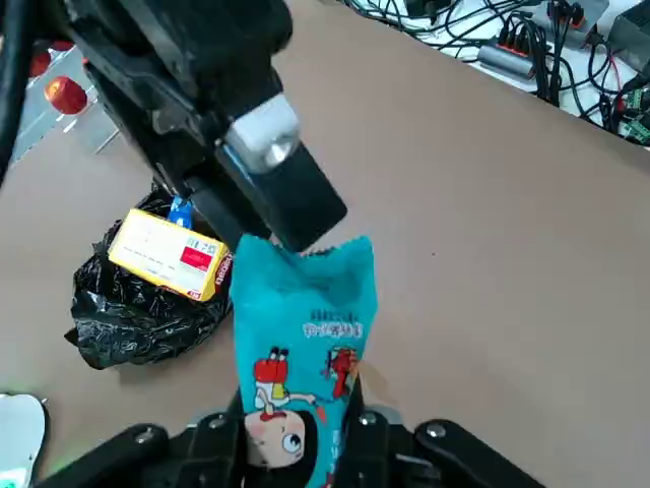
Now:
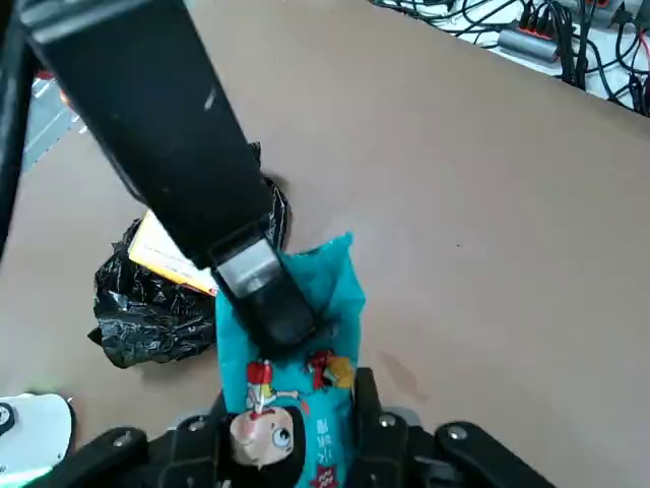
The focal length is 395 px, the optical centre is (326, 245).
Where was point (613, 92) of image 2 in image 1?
[585, 109]
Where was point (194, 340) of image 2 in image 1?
[171, 342]
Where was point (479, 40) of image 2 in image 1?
[460, 54]
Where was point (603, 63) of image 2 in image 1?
[576, 82]
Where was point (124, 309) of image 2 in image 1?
[102, 310]
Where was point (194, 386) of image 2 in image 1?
[170, 389]
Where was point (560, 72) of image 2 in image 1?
[535, 89]
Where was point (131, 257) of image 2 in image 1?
[111, 258]
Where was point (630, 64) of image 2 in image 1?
[600, 83]
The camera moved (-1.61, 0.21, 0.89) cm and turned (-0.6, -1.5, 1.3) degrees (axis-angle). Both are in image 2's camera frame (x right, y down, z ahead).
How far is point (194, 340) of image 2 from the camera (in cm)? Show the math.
Match in image 1: (171, 342)
Lens distortion: small
Corrected for the turn = (171, 342) rotated by (0.6, 1.5, -1.3) degrees = (185, 340)
Shift in x = 185 - 194 = -9 px, too small to triangulate
Depth by eye ≈ 60.7 cm
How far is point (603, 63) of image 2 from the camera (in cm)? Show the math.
Match in image 1: (576, 82)
Lens distortion: small
Corrected for the turn = (576, 82) rotated by (0.6, 1.5, -1.3) degrees = (588, 68)
Shift in x = 588 - 603 = -15 px
Pixels from centre = 588 - 326 = 262 px
Depth = (focal length · move right - pixels from centre · move ahead) / shift = (395 · (-1.61) - 262 · 0.89) / (-15) = (-635.95 - 233.18) / (-15) = -869.13 / (-15) = 57.9 cm
